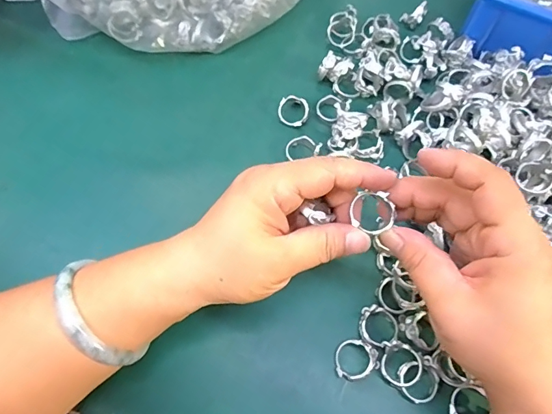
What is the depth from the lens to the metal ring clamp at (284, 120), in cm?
35.7
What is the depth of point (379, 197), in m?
0.24
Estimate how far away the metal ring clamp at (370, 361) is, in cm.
27.7
